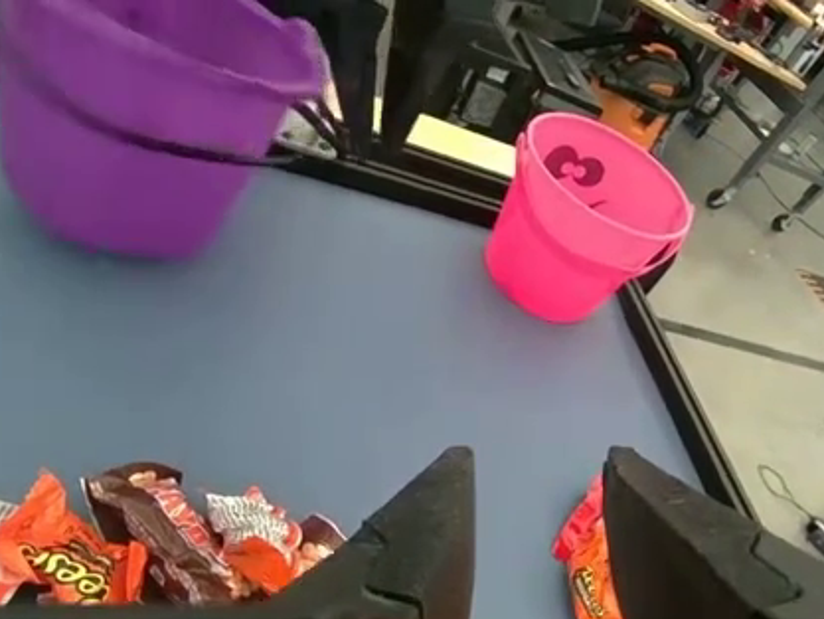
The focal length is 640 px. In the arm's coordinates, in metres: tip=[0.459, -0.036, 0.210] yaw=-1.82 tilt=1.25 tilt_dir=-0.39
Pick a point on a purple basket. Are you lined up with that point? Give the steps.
Purple basket: at (184, 70)
Where the gripper would land if lowered straight down: below the image
Offset right in the image ~ -0.130 m
Offset up in the image ~ 0.218 m
Image right, in the arm's axes = (cos(yaw), sin(yaw)) = (cos(-1.82), sin(-1.82)) = (-0.247, -0.969)
Image up, in the arm's axes = (-sin(yaw), cos(yaw)) = (0.969, -0.247)
Move = offset right * image right + offset up * image up = -0.130 * (-0.247, -0.969) + 0.218 * (0.969, -0.247) = (0.243, 0.072) m
Target = tip + move = (0.459, -0.036) + (0.243, 0.072) = (0.702, 0.036) m
Length of the move = sqrt(0.243**2 + 0.072**2) = 0.253 m
Lined up (within 0.02 m)? 0.253 >= 0.02, so no
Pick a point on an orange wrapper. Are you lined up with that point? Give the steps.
Orange wrapper: at (48, 550)
Where the gripper would land if lowered straight down: below the image
Offset right in the image ~ -0.108 m
Offset up in the image ~ 0.056 m
Image right, in the arm's axes = (cos(yaw), sin(yaw)) = (cos(-1.82), sin(-1.82)) = (-0.247, -0.969)
Image up, in the arm's axes = (-sin(yaw), cos(yaw)) = (0.969, -0.247)
Move = offset right * image right + offset up * image up = -0.108 * (-0.247, -0.969) + 0.056 * (0.969, -0.247) = (0.081, 0.091) m
Target = tip + move = (0.459, -0.036) + (0.081, 0.091) = (0.540, 0.055) m
Length of the move = sqrt(0.081**2 + 0.091**2) = 0.122 m
Lined up (within 0.02 m)? 0.122 >= 0.02, so no
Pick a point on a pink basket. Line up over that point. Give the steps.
Pink basket: at (591, 226)
Where the gripper would land if lowered straight down: below the image
Offset right in the image ~ 0.111 m
Offset up in the image ~ 0.330 m
Image right, in the arm's axes = (cos(yaw), sin(yaw)) = (cos(-1.82), sin(-1.82)) = (-0.247, -0.969)
Image up, in the arm's axes = (-sin(yaw), cos(yaw)) = (0.969, -0.247)
Move = offset right * image right + offset up * image up = 0.111 * (-0.247, -0.969) + 0.330 * (0.969, -0.247) = (0.292, -0.189) m
Target = tip + move = (0.459, -0.036) + (0.292, -0.189) = (0.751, -0.225) m
Length of the move = sqrt(0.292**2 + (-0.189)**2) = 0.348 m
Lined up already (within 0.02 m)? 0.348 >= 0.02, so no
